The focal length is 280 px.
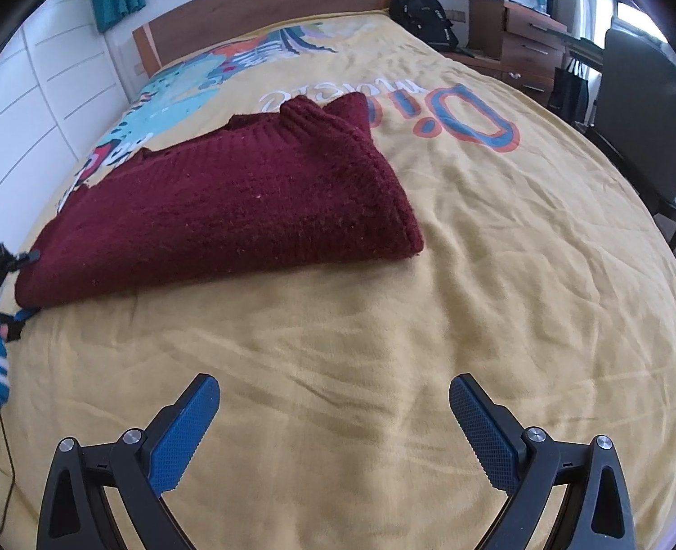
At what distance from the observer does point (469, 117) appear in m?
0.299

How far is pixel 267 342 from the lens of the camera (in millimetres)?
152

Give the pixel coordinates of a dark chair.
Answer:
[643, 113]

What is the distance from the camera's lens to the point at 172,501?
0.326 feet

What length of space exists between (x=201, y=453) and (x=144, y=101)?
132.3 cm

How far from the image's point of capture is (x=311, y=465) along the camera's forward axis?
0.114m

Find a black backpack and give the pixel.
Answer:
[425,16]

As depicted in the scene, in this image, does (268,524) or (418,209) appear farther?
(418,209)

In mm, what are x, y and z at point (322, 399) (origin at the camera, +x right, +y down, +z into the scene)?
(-8, 63, 132)

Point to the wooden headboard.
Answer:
(252, 19)

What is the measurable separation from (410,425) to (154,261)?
7.76 inches

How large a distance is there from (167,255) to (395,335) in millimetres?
161

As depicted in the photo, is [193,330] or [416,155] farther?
[416,155]

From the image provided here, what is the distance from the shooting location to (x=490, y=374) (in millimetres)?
129

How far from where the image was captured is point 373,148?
18.4cm

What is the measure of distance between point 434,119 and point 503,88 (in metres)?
0.361

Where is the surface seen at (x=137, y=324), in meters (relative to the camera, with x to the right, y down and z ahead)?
(-0.154, 0.035, 0.170)

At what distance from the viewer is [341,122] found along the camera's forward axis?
21.9cm

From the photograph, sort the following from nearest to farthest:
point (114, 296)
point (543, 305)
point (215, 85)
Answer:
point (543, 305), point (114, 296), point (215, 85)

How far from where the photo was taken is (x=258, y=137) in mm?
246
